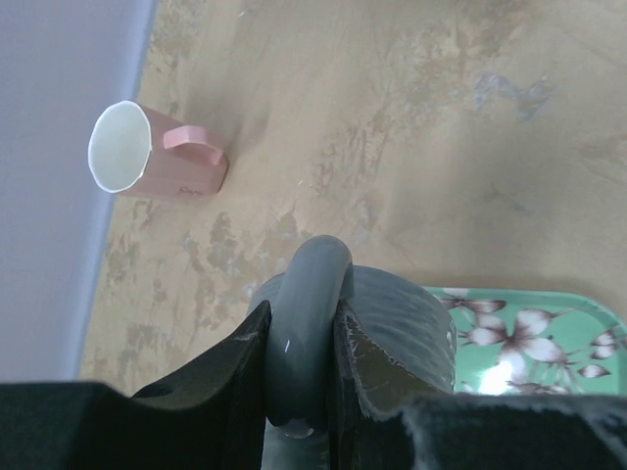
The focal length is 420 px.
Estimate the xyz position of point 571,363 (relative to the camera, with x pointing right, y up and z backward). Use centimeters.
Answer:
(18.2, -9.1, -28.7)

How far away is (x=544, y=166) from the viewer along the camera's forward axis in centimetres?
30.7

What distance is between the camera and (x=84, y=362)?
0.56m

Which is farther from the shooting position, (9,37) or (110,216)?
(110,216)

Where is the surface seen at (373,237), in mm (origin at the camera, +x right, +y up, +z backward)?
(54, -2, -371)

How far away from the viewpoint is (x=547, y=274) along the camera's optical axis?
11.86 inches

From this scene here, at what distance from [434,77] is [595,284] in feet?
0.67

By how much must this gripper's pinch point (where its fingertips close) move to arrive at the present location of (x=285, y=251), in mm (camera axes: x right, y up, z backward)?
(-25, 11, -267)

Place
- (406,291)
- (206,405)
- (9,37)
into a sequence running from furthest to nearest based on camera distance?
(9,37), (406,291), (206,405)

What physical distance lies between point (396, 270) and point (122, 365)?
1.218 feet

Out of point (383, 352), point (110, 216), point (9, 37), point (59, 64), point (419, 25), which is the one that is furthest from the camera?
point (110, 216)

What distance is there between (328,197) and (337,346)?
300 mm

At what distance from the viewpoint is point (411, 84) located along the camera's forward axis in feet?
1.19

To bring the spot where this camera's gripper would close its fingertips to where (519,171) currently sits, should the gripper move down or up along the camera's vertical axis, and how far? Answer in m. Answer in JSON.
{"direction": "up", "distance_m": 0.075}

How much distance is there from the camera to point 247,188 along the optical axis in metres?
0.44

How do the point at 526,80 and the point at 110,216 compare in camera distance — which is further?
the point at 110,216

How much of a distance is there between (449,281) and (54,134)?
1.563 feet

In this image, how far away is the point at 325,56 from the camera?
1.335ft

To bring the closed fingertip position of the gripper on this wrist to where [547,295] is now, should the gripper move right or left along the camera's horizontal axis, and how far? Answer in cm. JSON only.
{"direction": "right", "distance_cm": 16.4}

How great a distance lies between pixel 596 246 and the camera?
0.29 metres

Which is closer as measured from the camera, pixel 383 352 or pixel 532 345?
pixel 383 352

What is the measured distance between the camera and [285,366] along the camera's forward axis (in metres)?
0.11

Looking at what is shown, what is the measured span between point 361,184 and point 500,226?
0.404ft

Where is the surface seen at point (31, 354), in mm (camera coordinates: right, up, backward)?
(-360, -153, -546)

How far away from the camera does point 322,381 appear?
0.365 ft

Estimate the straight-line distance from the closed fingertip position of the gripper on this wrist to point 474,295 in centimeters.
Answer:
20.9

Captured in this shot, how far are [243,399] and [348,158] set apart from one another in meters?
0.32
